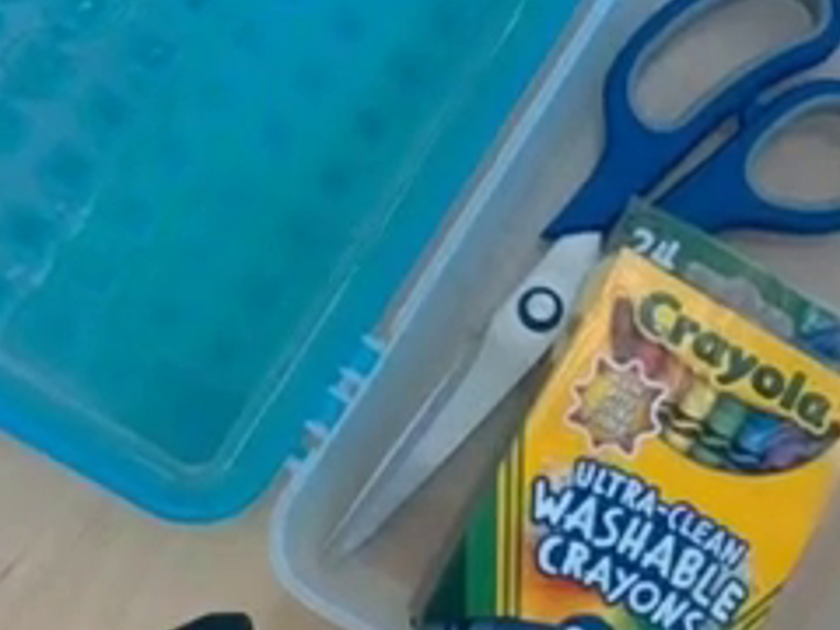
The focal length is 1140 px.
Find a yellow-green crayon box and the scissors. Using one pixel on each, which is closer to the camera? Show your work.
Yellow-green crayon box: at (642, 523), depth ≈ 25.6 cm
Scissors: at (743, 106), depth ≈ 29.5 cm
Depths: 25.6 < 29.5
Answer: yellow-green crayon box
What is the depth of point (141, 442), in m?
0.266
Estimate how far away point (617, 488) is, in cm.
25.5
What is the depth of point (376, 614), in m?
0.260
